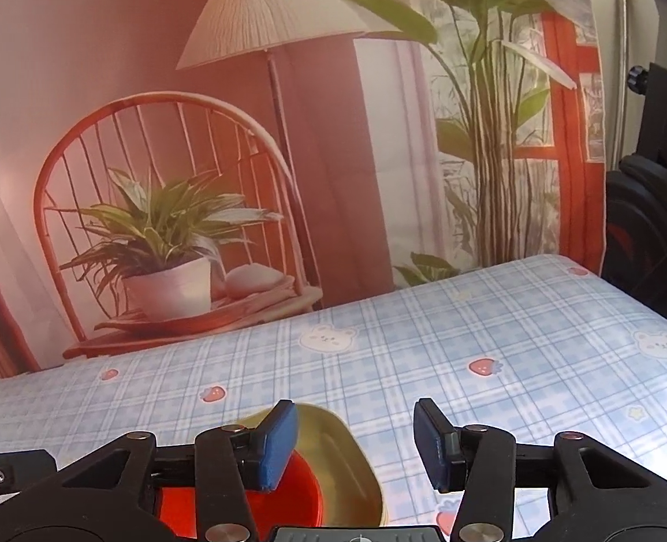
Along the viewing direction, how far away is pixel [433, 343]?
43.4 cm
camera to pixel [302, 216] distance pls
62.5 cm
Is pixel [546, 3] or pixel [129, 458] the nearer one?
pixel [129, 458]
